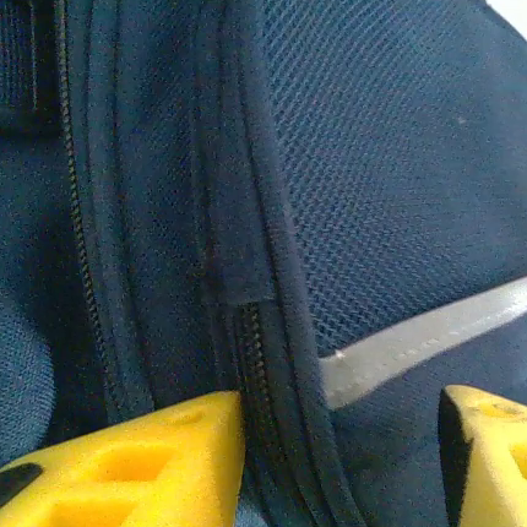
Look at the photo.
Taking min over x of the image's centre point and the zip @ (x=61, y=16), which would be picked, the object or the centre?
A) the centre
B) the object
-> B)
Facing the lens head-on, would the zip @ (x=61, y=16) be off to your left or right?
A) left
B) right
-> B)
